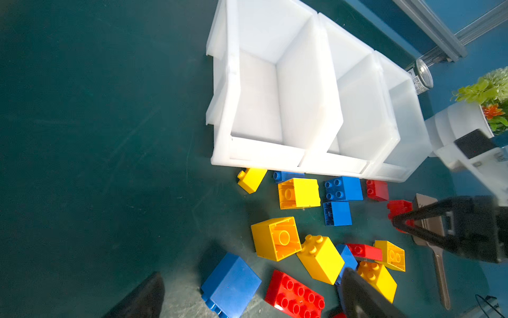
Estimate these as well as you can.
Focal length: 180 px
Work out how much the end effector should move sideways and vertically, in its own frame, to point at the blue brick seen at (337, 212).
Aligning the claw with the blue brick seen at (337, 212) in gripper coordinates takes 123 mm right and 73 mm down.
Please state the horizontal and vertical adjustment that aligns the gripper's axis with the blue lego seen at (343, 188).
In the gripper's frame, pointing the fingers straight at the blue lego seen at (343, 188) calls for a shift of 128 mm right and 42 mm down.
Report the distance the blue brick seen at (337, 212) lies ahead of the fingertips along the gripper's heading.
About 135 mm, forward only.
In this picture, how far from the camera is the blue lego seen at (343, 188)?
Somewhere near 245 mm.
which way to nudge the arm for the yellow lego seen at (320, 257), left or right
The yellow lego seen at (320, 257)? right.
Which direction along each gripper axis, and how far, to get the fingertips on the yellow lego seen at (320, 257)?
The gripper should go 78 mm right, 81 mm down and 74 mm forward.
